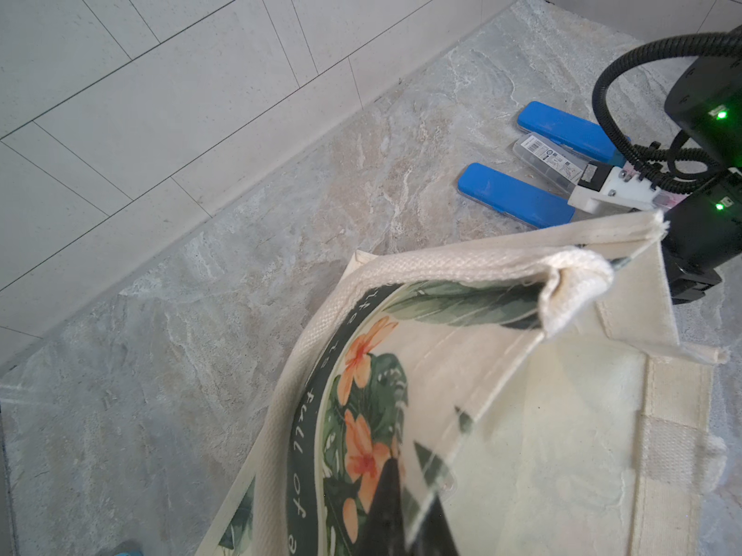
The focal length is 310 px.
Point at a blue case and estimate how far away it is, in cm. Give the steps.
Pixel: (514, 198)
Edge pixels: (508, 215), (522, 181)
Apparent size = √((522 − 508)² + (215 − 181)²) = 37 px
Physical size ≈ 5.4 cm
Distance from the camera = focal length × physical size / apparent size = 310 × 5.4 / 37 = 45.2 cm
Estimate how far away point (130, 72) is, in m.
0.365
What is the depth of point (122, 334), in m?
0.439
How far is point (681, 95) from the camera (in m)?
0.204
